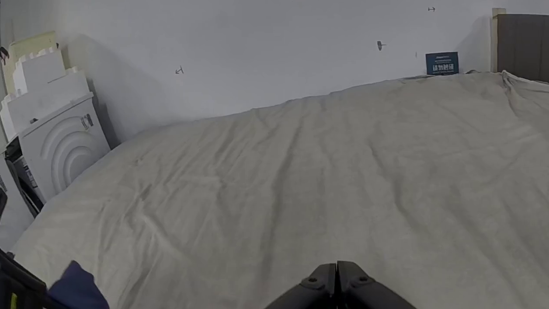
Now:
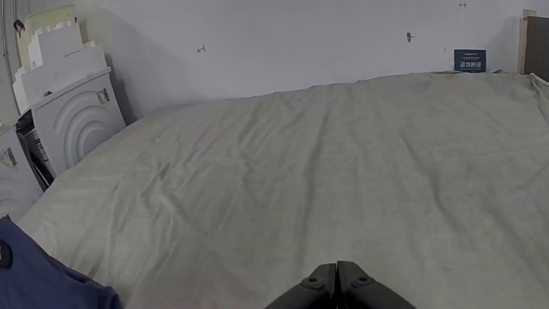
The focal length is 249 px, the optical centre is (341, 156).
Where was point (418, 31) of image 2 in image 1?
[388, 38]
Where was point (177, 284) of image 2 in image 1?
[158, 296]
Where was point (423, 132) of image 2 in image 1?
[390, 138]
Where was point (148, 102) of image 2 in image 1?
[131, 125]
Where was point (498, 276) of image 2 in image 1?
[459, 274]
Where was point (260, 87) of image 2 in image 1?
[238, 104]
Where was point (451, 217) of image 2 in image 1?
[412, 219]
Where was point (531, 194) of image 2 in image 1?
[497, 191]
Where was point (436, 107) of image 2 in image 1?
[405, 112]
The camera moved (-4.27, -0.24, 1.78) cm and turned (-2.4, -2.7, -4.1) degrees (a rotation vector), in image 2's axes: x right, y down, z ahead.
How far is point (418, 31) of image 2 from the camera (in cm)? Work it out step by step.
In image 1: (388, 38)
Lens distortion: too large to triangulate
Depth by eye ≈ 99.7 cm
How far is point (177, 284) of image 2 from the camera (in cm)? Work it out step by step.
In image 1: (158, 296)
Lens distortion: too large to triangulate
Depth by eye ≈ 26.1 cm
